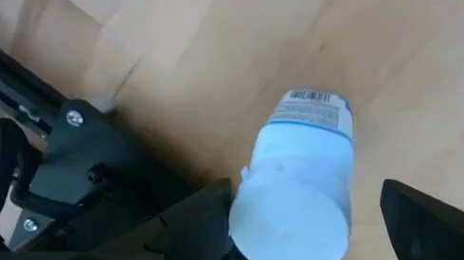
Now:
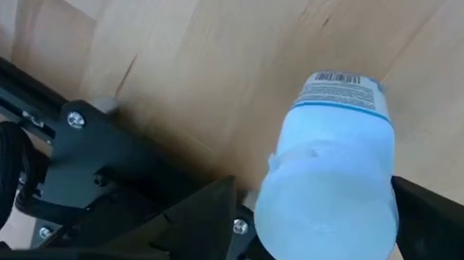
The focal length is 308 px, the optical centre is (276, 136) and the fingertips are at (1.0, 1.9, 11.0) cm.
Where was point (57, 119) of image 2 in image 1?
[56, 116]
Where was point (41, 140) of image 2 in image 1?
[35, 134]
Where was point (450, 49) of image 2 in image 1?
[436, 75]
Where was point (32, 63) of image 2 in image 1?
[32, 58]
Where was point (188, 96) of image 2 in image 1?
[186, 103]
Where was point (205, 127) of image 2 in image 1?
[200, 132]
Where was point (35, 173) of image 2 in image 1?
[28, 168]
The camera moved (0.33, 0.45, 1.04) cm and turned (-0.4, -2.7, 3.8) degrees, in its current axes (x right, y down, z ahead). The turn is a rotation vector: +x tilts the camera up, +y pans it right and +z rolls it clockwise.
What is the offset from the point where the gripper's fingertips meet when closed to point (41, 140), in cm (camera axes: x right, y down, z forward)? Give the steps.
In image 1: (35, 134)
Lens distortion: small
Without the rotation = (35, 134) rotated by (0.4, 2.7, -3.8) degrees = (58, 147)
Disparity in x = 58 - 41 = 17 px
Pixels from centre = 58 - 276 = -218 px
Depth = (focal length * move right - pixels from centre * move ahead) / disparity = (308 * 0.33 - (-218) * 1.04) / 17 = (101.64 - (-226.72)) / 17 = 328.36 / 17 = 19.3 cm
Right of the camera ≈ -14.9 cm
Down from the camera ≈ 0.3 cm
Offset = (right, down, depth) - fingertips = (-14.9, 0.3, 19.3) - (1.0, 1.9, 11.0) = (-15.9, -1.6, 8.3) cm
Would closing now pinch that exact spot? no
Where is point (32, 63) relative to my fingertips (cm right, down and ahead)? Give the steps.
In image 1: (32, 58)
Lens distortion: small
Without the rotation = (32, 58) rotated by (0.4, 2.7, -3.8) degrees = (50, 74)
Disparity in x = 50 - 32 = 18 px
Pixels from centre = 50 - 276 = -226 px
Depth = (focal length * move right - pixels from centre * move ahead) / disparity = (308 * 0.33 - (-226) * 1.04) / 18 = (101.64 - (-235.04)) / 18 = 336.68 / 18 = 18.7 cm
Right of the camera ≈ -15.0 cm
Down from the camera ≈ -4.5 cm
Offset = (right, down, depth) - fingertips = (-15.0, -4.5, 18.7) - (1.0, 1.9, 11.0) = (-16.0, -6.4, 7.7) cm
Would closing now pinch that exact spot? no
